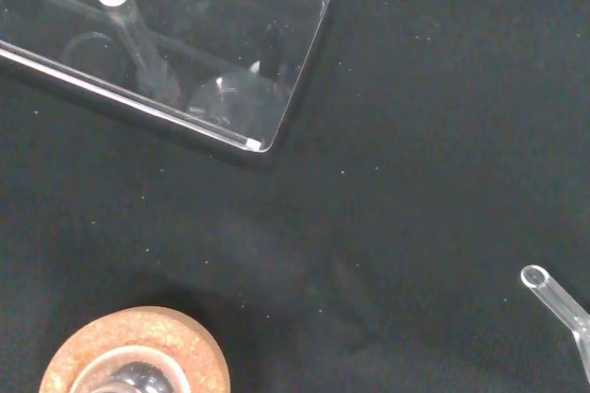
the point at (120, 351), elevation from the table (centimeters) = 3.1
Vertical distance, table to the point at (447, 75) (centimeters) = 0.0
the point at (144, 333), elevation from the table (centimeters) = 2.8
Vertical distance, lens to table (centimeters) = 31.2
